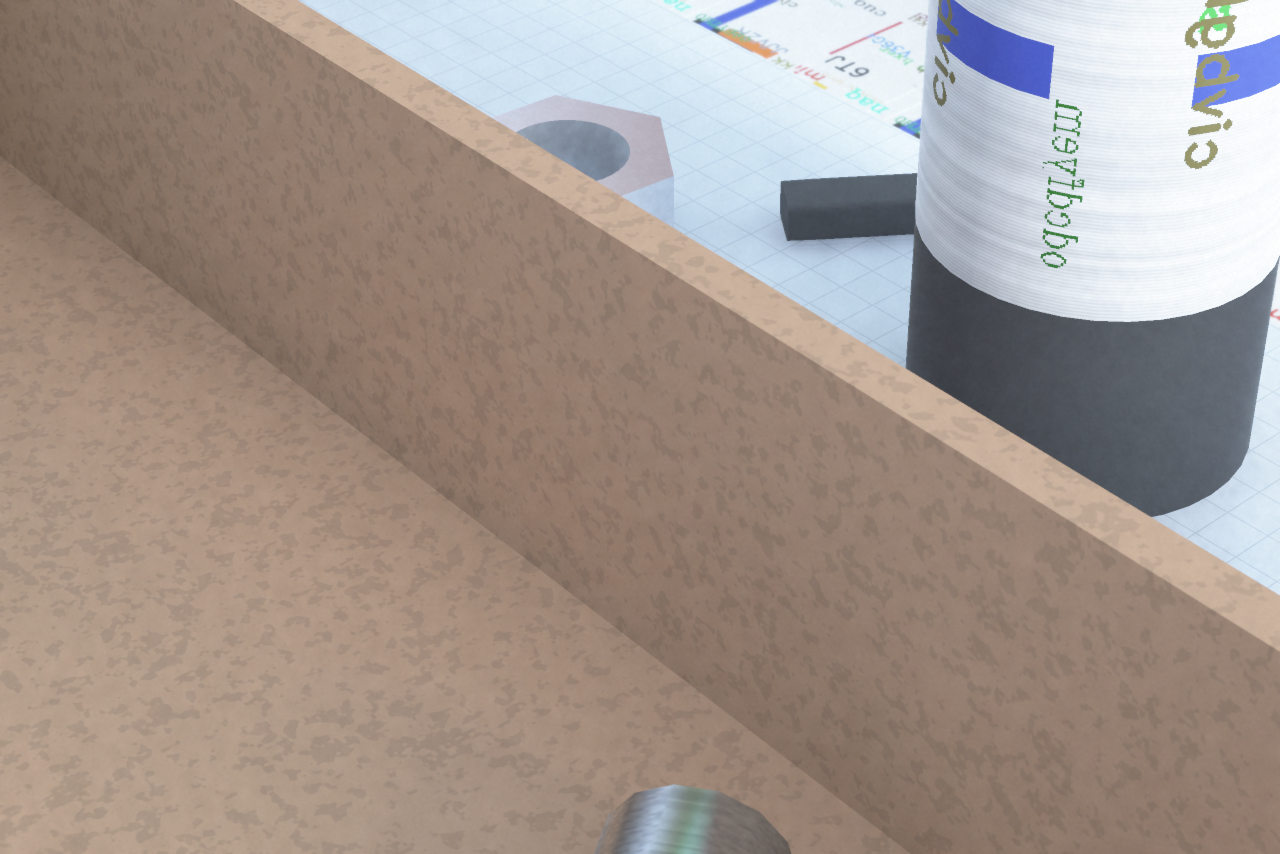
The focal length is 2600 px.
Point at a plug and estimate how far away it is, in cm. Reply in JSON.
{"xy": [848, 206], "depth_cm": 49.7}
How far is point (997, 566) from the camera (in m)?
0.32
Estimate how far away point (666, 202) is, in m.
0.48
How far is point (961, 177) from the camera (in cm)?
40.7
